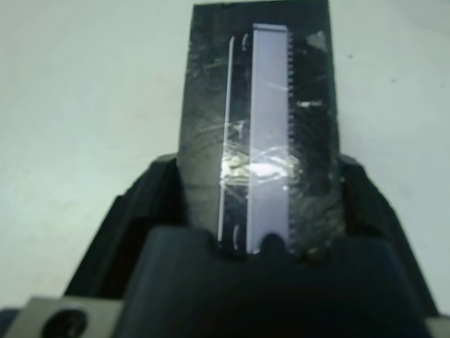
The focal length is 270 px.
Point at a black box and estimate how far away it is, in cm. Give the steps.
Pixel: (258, 156)
Opposite edges: (180, 134), (336, 123)
Size in pixels = √((336 − 180)² + (134 − 123)²) = 156 px
True size ≈ 5.7 cm
Distance = focal length × true size ÷ size in pixels = 270 × 5.7 ÷ 156 = 9.9 cm
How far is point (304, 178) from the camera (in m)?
0.090
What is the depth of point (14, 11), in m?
0.161
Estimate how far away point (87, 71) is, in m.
0.152
